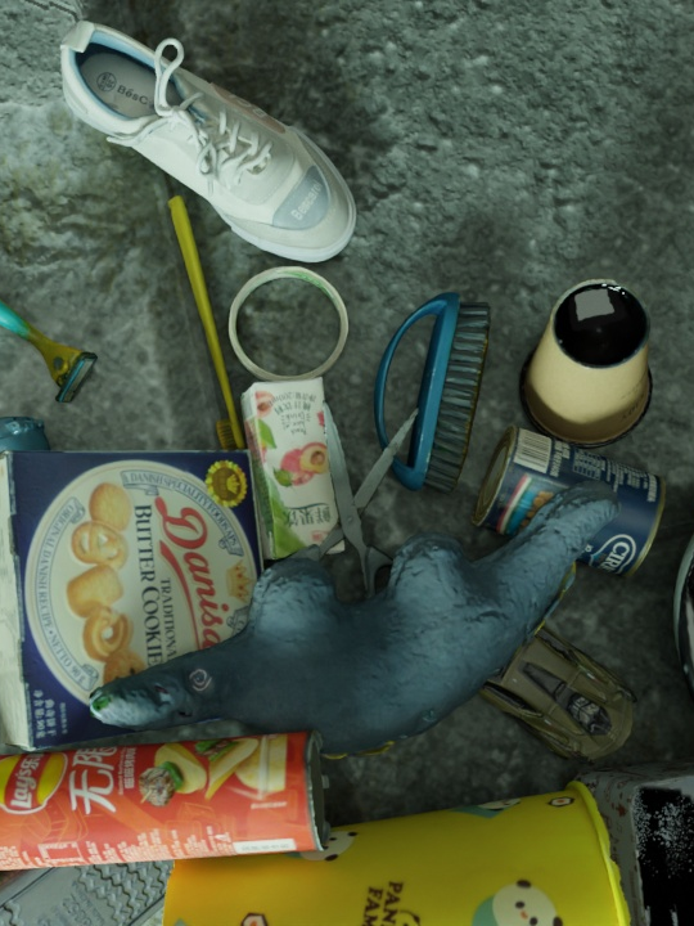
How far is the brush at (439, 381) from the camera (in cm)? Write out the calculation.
Edges: (450, 292), (411, 489)
Real size across the view ≈ 14.1 cm
Size in pixels = √((450 − 411)² + (489 − 292)²) = 201 px
Focal length ≈ 1180 px
Distance from the camera = focal length × real size ÷ size in pixels = 1180 × 14.1 ÷ 201 = 82.8 cm
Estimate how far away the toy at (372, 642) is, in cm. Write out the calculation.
Edges: (91, 709), (560, 592)
Real size across the view ≈ 30.9 cm
Size in pixels = √((560 − 91)² + (709 − 592)²) = 483 px
Distance from the camera = focal length × real size ÷ size in pixels = 1180 × 30.9 ÷ 483 = 75.5 cm
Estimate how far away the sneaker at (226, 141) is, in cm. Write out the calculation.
Edges: (66, 35), (348, 244)
Real size across the view ≈ 24.5 cm
Size in pixels = √((348 − 66)² + (244 − 35)²) = 351 px
Distance from the camera = focal length × real size ÷ size in pixels = 1180 × 24.5 ÷ 351 = 82.4 cm
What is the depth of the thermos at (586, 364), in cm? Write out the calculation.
Edges: (589, 279), (589, 448)
Real size across the view ≈ 11.4 cm
Size in pixels = 448 − 279 = 169 px
Distance from the camera = focal length × real size ÷ size in pixels = 1180 × 11.4 ÷ 169 = 79.6 cm
